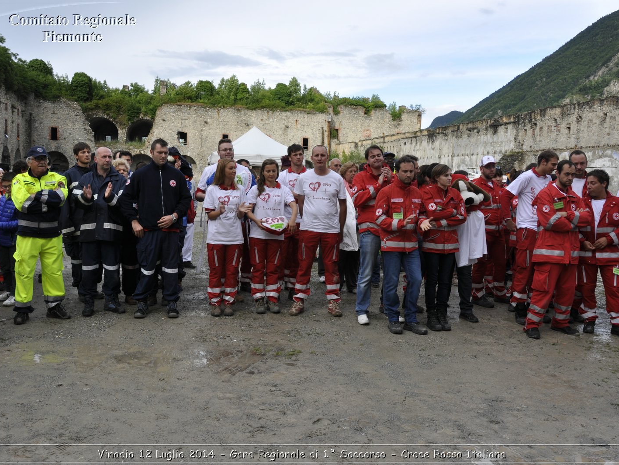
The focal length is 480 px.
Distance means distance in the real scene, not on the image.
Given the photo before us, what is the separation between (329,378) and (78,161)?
4322mm

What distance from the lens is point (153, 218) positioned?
5.72 metres

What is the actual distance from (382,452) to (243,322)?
303 cm

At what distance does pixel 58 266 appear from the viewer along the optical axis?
5.48m

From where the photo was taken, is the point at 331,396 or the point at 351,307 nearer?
the point at 331,396

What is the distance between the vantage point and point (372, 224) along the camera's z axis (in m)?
5.75

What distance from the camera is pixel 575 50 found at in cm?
5144

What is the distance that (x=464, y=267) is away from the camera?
590 centimetres

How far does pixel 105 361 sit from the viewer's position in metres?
4.35

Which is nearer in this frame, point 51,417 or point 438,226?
point 51,417

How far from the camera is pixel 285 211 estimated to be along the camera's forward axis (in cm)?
657

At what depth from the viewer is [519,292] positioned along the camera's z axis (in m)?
6.14

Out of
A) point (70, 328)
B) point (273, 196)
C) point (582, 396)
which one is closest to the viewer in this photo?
point (582, 396)

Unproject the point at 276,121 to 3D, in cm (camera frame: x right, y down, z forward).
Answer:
(-320, -1064, 4599)

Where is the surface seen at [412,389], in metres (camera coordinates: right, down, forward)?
(0.84, 1.28, 3.92)

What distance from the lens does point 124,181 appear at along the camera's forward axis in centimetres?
598

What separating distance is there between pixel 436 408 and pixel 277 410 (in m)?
1.19

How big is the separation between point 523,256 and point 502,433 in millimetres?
3431

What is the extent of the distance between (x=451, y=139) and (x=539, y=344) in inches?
839

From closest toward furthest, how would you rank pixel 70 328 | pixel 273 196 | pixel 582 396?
pixel 582 396
pixel 70 328
pixel 273 196

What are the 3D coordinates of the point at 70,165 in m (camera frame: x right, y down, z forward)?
(-20.46, -5.77, 40.72)

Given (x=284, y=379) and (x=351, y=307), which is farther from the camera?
(x=351, y=307)

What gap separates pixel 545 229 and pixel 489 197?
83 cm
